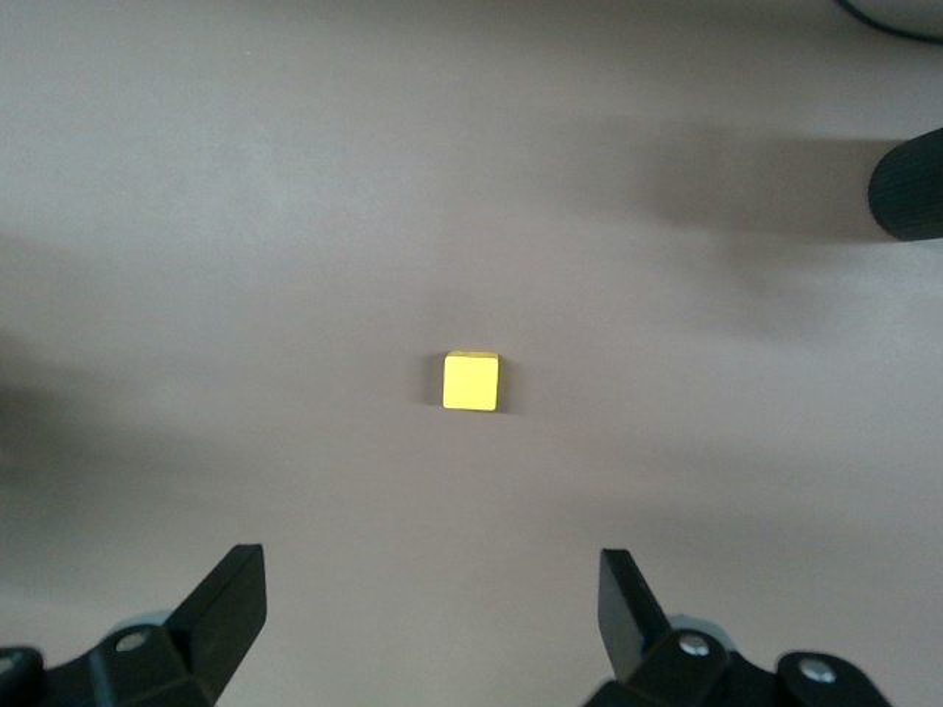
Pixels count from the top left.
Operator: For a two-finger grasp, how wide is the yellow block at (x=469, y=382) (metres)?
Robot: 0.050 m
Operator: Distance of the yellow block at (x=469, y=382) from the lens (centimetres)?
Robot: 53.4 cm
